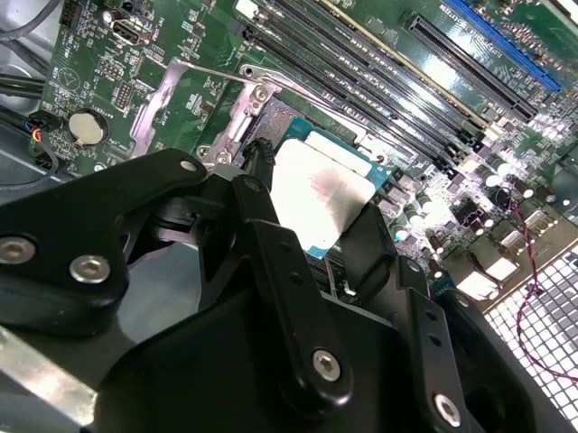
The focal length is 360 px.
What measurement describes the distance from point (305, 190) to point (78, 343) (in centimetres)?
10.6

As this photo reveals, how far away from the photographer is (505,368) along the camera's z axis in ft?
0.30

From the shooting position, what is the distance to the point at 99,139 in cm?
21.5

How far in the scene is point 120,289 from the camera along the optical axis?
0.208 feet

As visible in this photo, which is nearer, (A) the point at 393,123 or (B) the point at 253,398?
(B) the point at 253,398

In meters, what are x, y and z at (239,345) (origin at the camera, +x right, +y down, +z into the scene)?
(-0.009, 0.025, 0.068)

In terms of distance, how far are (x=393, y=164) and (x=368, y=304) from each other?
0.13 meters

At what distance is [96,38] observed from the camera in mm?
192

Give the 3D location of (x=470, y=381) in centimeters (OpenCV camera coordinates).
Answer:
(5.1, 4.7, 9.8)

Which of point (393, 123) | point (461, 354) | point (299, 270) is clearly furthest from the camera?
point (393, 123)

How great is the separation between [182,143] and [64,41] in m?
0.08

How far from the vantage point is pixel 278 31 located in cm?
18.5

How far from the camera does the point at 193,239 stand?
11.0 cm

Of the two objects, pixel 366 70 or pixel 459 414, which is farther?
pixel 366 70

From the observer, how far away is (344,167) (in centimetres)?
14.6

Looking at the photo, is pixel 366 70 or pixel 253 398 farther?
pixel 366 70

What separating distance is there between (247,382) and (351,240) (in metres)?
0.10

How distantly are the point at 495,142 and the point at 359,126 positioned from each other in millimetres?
84

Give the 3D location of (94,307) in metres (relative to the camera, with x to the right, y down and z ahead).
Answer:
(-0.032, 0.016, 0.059)

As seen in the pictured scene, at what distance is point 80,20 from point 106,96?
4.0 cm

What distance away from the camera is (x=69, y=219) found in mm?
70

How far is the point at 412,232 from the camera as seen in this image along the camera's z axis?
0.825 feet

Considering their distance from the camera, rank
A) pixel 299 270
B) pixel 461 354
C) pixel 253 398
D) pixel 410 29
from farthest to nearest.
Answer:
pixel 410 29
pixel 461 354
pixel 299 270
pixel 253 398
